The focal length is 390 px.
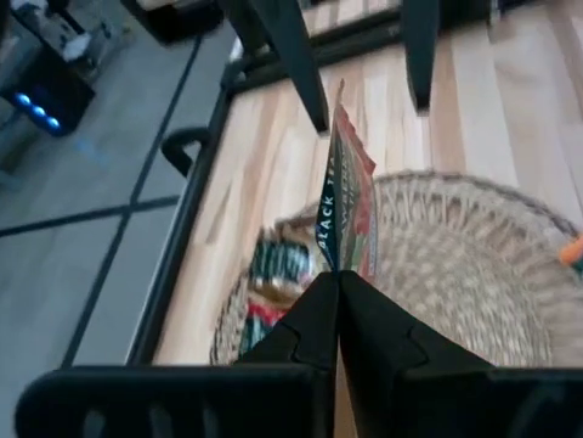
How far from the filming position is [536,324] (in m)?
0.297

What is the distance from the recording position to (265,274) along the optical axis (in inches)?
14.06

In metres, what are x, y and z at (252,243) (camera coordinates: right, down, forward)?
(-0.048, 0.031, 0.487)

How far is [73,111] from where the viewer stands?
315.6 centimetres

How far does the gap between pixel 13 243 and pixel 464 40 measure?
2890mm

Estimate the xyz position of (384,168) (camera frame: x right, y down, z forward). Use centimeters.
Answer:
(10.8, -5.8, 45.5)

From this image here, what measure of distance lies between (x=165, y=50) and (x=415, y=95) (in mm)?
3585

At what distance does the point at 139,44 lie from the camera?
3.631 m

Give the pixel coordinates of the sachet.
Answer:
[340, 258]

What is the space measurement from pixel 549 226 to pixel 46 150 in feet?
11.787

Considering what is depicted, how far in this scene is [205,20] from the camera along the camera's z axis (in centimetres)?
18.9

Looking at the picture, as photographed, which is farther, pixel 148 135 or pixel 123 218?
pixel 148 135

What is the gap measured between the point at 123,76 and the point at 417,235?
3.541 metres

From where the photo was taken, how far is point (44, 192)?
2771mm

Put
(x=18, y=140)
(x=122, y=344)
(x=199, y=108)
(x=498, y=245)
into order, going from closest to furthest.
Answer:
(x=498, y=245) < (x=122, y=344) < (x=199, y=108) < (x=18, y=140)

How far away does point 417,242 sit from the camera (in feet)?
1.244

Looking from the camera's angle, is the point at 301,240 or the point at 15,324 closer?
the point at 301,240

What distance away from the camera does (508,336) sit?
302 millimetres
